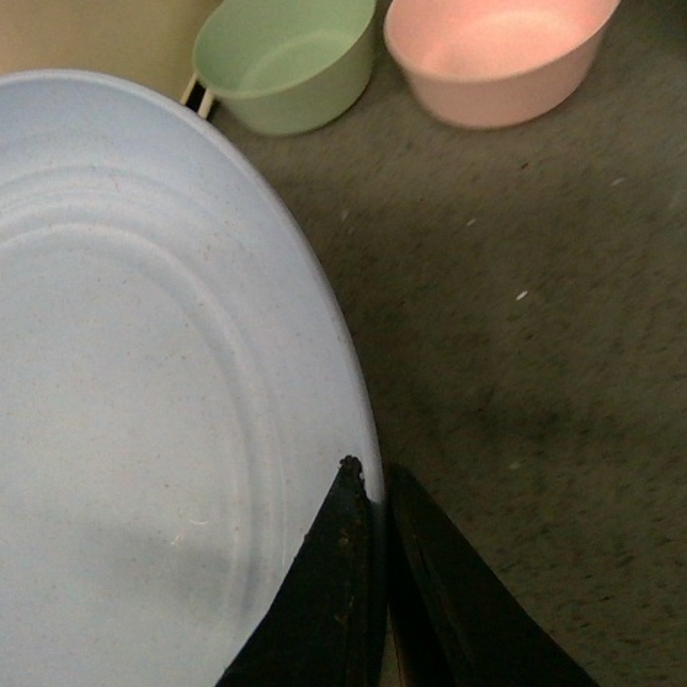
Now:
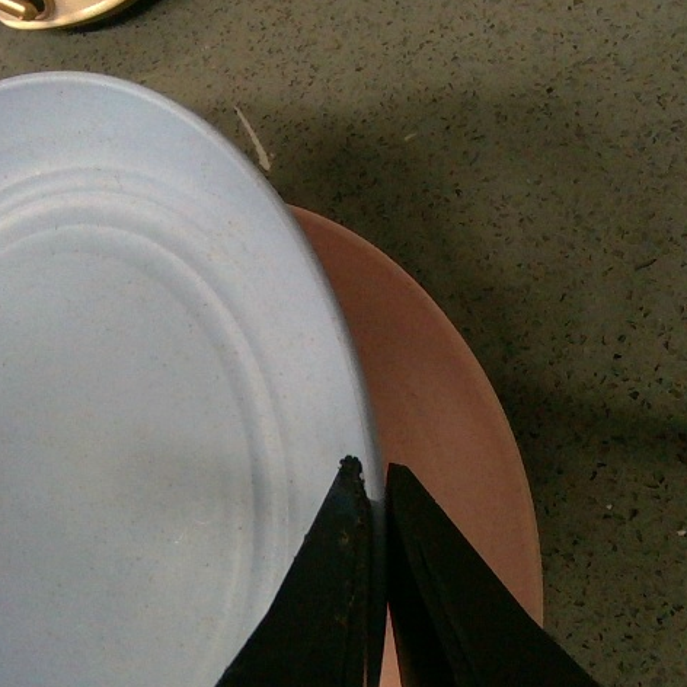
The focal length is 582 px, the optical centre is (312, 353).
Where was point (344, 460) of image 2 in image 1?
on the gripper
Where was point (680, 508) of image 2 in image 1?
hidden
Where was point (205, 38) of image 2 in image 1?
hidden
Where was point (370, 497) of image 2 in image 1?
on the gripper
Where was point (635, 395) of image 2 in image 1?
hidden
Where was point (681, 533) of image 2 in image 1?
hidden
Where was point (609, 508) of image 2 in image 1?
hidden
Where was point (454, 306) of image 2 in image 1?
hidden
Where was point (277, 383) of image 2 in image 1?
moved
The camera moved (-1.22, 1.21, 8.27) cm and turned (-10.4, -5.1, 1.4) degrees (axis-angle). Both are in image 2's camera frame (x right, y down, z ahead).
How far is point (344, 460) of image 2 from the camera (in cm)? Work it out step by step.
Match in image 1: it moves with the camera, so can't triangulate
Depth by eye ≈ 9.9 cm
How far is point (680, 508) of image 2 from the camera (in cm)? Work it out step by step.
Match in image 1: hidden, so can't triangulate
Depth by eye ≈ 14.3 cm
